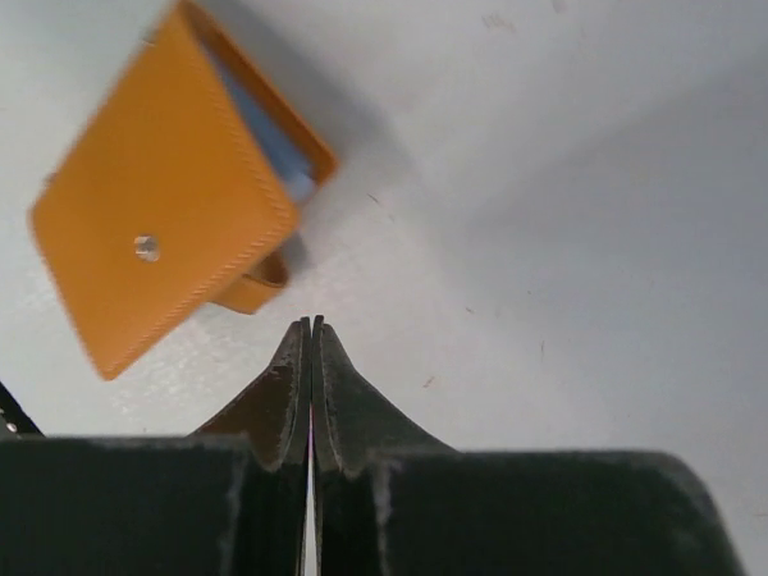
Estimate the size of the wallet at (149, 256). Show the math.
Physical size ≈ 10.9 cm
Endpoints: (84, 348), (270, 86)
Size in pixels = sqrt((270 - 84)^2 + (348 - 86)^2) = 321 px
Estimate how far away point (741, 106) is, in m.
0.138
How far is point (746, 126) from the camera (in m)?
0.140
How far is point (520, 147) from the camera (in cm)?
15.9
